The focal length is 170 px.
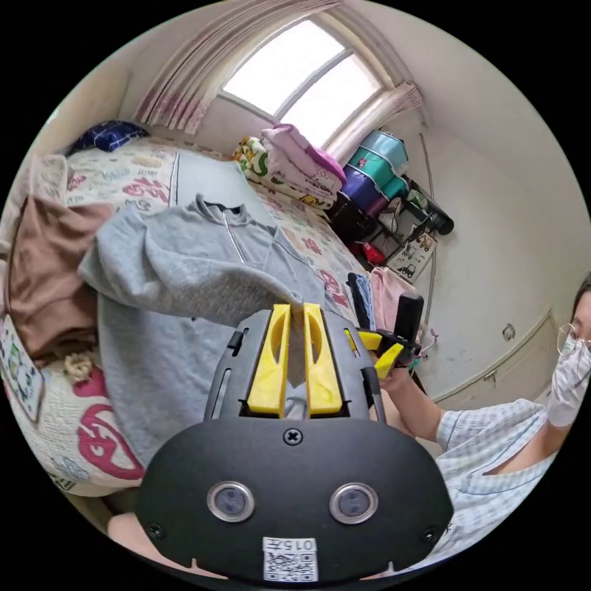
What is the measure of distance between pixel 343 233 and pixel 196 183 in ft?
6.736

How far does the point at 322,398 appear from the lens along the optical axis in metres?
0.065

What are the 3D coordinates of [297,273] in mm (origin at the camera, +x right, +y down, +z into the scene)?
(3, -112, 662)

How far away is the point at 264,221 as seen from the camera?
809mm

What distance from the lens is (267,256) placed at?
0.608 meters

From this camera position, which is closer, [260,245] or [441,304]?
[260,245]

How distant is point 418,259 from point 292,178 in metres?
2.047

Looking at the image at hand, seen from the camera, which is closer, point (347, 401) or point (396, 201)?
point (347, 401)

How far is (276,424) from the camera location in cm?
5.0

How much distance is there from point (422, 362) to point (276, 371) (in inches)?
111.93

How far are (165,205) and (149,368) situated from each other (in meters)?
0.580

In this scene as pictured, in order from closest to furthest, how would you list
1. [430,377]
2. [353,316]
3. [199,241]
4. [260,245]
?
[199,241]
[260,245]
[353,316]
[430,377]

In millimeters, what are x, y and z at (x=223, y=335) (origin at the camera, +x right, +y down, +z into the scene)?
(-152, 69, 335)

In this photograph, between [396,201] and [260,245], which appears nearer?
[260,245]

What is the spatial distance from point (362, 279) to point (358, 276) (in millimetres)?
42

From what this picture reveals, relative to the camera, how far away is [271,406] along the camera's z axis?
6.1cm

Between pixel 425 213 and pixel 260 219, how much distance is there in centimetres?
218.0

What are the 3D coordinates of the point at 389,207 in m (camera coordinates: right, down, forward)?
(1.330, -1.347, 2.057)

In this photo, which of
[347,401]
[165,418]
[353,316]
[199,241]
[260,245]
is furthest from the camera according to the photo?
[353,316]

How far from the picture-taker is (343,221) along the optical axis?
7.003 ft

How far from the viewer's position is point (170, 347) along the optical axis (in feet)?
0.848

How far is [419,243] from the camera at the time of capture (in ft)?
6.674

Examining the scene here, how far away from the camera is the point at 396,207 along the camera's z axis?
198.7cm
